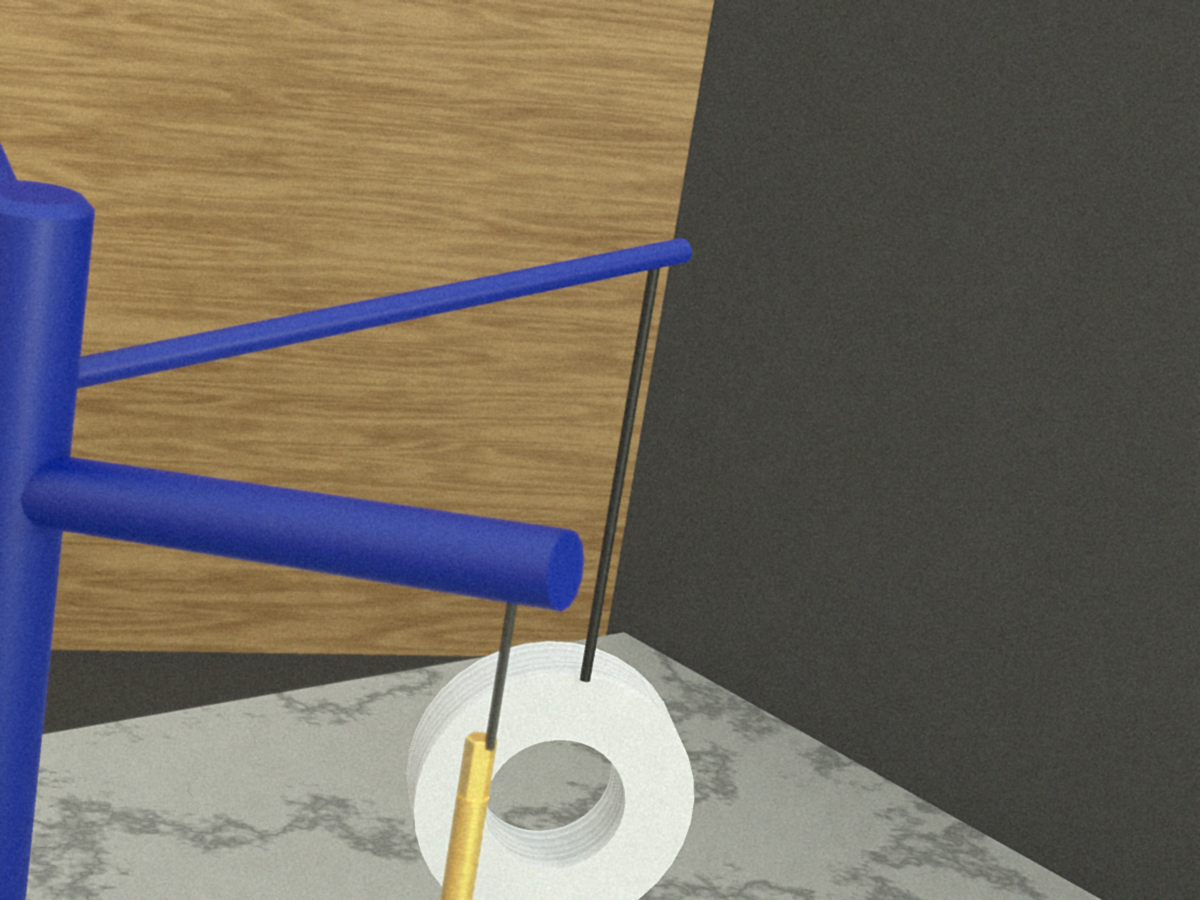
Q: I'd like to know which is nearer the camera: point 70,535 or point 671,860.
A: point 671,860
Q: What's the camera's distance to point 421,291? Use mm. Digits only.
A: 480
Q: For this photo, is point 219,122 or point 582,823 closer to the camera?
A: point 582,823
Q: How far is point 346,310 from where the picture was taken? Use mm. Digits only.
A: 466
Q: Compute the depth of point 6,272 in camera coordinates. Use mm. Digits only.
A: 404
